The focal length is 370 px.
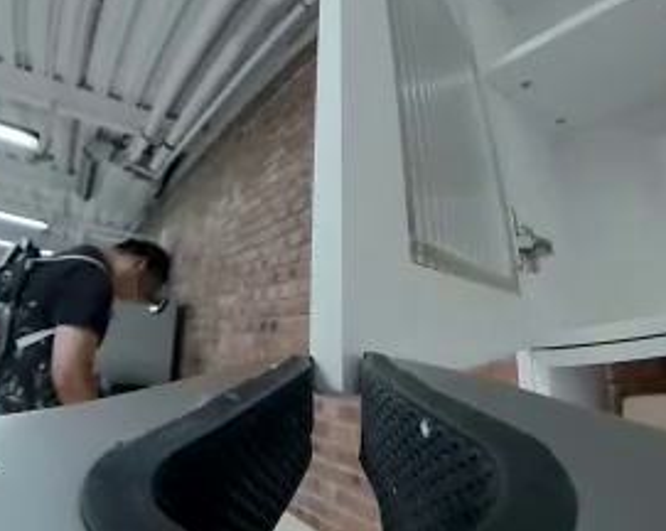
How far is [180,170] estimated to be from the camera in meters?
2.876

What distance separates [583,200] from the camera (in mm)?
491

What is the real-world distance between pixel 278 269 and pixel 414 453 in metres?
1.278

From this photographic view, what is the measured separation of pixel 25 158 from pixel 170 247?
222.7cm

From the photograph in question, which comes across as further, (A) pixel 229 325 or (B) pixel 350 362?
(A) pixel 229 325

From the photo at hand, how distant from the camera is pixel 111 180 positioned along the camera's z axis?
3.120 meters

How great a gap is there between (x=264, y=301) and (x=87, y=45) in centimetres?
202.4

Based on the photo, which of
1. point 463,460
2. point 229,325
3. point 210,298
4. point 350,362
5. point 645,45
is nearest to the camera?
point 463,460

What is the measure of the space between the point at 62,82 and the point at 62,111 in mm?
224

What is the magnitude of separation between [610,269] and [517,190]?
0.766ft

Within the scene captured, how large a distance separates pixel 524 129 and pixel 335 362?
456 millimetres

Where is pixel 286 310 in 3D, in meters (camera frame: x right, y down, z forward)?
(-0.157, 0.157, 1.279)

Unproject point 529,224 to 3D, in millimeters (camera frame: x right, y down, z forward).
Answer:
(206, -36, 362)

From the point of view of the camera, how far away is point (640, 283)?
0.423 m

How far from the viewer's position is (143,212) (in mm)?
3711

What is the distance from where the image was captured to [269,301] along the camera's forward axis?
137.9cm

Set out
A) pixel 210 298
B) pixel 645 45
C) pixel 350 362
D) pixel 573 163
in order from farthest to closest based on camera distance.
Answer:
pixel 210 298 > pixel 573 163 > pixel 645 45 > pixel 350 362

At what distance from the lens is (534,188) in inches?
15.75

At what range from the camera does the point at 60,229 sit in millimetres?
4176

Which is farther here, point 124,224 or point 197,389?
point 124,224

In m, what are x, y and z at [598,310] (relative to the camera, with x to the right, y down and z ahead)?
(0.363, 0.078, 0.460)

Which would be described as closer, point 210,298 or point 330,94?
point 330,94

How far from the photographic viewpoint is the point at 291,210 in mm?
1341
